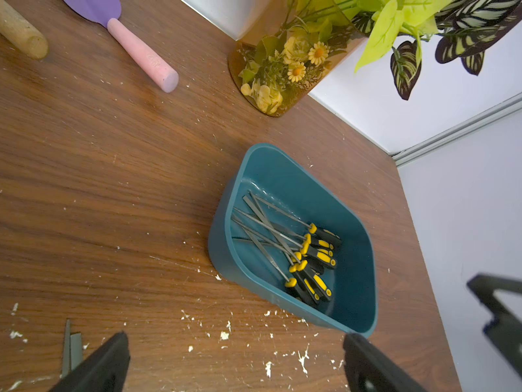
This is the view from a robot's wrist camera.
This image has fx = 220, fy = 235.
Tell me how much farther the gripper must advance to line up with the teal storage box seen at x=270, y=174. approx. 9.6 inches
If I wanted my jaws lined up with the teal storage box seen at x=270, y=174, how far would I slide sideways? 2.1 inches to the right
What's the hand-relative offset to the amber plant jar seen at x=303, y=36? 3.7 inches to the right, then 6.0 inches up, then 11.8 inches forward
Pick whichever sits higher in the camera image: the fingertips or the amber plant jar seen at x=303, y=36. the amber plant jar seen at x=303, y=36
